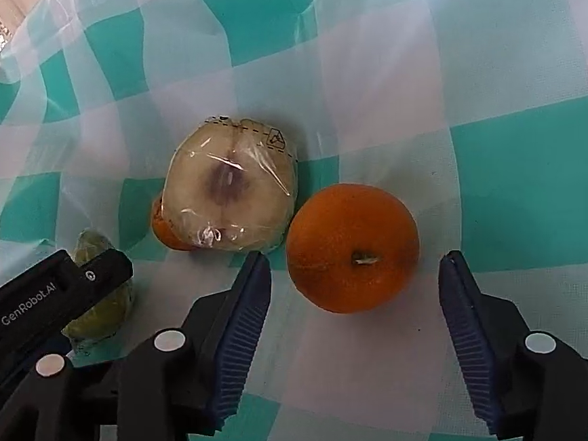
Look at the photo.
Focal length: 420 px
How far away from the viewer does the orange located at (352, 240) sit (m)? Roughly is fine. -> Depth: 0.12 m.
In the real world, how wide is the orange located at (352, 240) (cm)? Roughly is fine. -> Maybe 4 cm.
